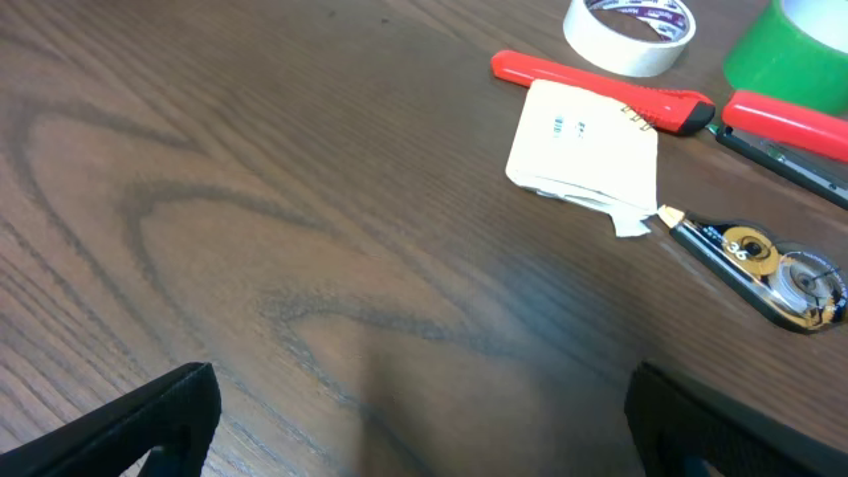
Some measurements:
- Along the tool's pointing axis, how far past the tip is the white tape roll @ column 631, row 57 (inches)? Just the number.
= 9.9
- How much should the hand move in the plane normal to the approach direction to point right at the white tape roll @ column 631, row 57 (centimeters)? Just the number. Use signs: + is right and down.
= (14.5, -6.1)
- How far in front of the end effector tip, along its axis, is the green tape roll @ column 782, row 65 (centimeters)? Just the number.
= 23.0
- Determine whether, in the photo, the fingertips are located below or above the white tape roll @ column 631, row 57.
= below
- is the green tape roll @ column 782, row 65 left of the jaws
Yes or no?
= no
